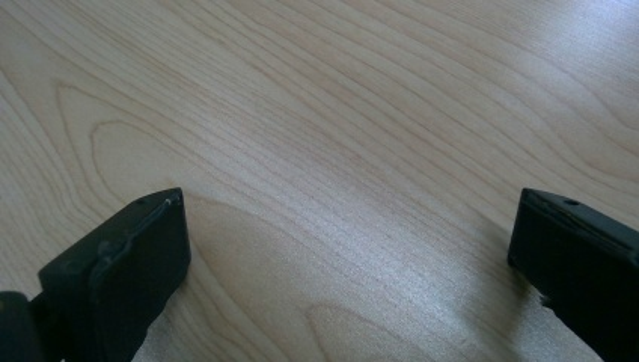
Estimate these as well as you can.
depth of the spot at pixel <321, 144>: 4.5 inches
distance from camera to the spot at pixel <501, 71>: 5.1 inches
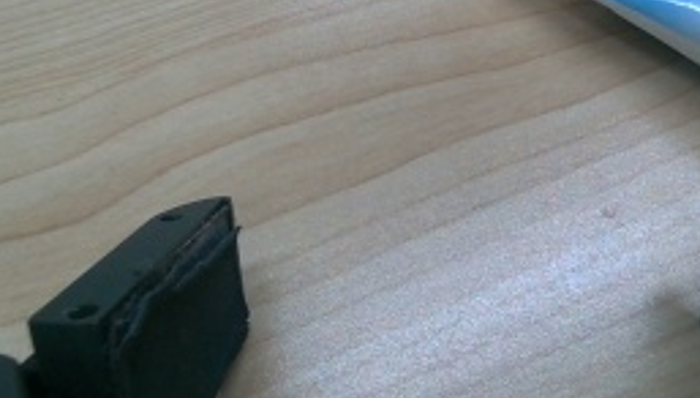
depth of the spot at pixel <50, 77>: 5.4 inches
distance from camera to the spot at pixel <137, 175>: 4.8 inches
